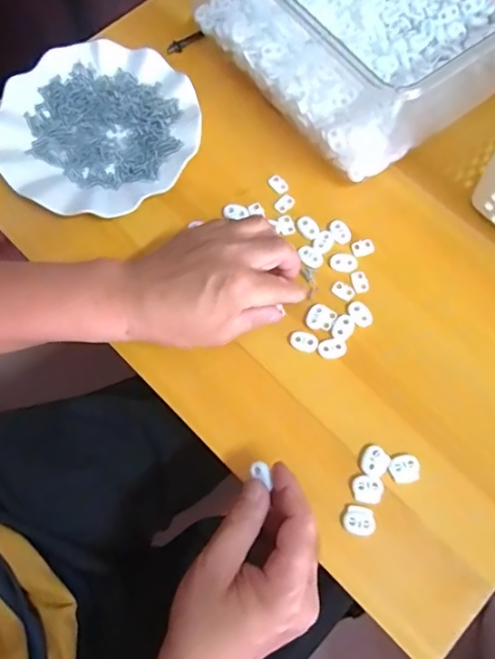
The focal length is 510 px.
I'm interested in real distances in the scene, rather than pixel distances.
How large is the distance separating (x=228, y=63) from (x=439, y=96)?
0.692 ft

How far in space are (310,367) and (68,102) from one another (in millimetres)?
337

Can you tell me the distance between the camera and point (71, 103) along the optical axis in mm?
481

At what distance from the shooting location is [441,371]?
41.6cm

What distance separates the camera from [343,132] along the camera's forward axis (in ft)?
1.425

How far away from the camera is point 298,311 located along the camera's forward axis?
0.426 meters

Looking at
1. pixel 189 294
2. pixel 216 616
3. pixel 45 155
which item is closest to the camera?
pixel 216 616

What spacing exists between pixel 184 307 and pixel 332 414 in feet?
0.508

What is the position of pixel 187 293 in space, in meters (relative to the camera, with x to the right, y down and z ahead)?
(-0.042, -0.025, 0.353)

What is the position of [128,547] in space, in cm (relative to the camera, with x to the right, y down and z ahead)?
(-10.2, 18.7, 43.7)

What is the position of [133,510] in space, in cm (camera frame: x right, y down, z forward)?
(-9.9, 15.8, 44.4)

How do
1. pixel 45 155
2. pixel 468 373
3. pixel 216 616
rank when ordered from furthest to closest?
pixel 45 155 → pixel 468 373 → pixel 216 616

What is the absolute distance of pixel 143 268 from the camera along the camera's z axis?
14.55 inches

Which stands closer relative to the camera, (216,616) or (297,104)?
(216,616)

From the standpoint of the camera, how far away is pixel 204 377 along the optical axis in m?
0.422

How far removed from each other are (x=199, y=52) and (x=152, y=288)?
304mm

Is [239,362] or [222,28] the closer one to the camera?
[239,362]

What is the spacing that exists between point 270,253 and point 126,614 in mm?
318

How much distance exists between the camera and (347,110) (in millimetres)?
461

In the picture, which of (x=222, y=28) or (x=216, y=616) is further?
(x=222, y=28)

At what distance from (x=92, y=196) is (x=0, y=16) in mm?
580

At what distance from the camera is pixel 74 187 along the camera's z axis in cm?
45.7

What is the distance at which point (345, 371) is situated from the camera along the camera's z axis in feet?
1.397
